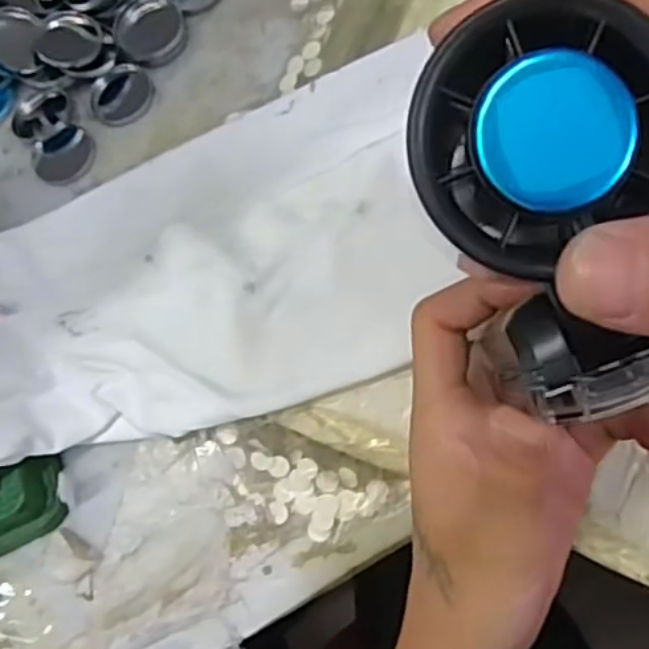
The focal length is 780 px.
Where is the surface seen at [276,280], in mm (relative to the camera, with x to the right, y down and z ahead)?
(-19, -17, 324)

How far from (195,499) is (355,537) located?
2.82 inches

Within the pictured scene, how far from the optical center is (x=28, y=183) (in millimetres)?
390

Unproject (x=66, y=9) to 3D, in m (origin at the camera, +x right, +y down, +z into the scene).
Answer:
(-0.124, -0.151, 0.391)

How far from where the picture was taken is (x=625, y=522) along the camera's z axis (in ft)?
0.97

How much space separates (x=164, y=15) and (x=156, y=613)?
0.906 feet

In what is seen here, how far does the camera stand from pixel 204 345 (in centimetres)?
32.1

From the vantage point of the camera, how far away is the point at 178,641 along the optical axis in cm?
32.6

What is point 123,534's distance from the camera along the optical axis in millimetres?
339

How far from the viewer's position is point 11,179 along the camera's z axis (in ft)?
1.29

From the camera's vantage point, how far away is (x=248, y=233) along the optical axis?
32.9 centimetres

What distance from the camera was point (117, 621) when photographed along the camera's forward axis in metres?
0.33

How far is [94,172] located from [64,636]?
21.2 cm

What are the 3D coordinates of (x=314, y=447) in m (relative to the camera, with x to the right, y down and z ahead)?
(-0.004, 0.052, 0.321)

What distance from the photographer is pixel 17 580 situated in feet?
1.13
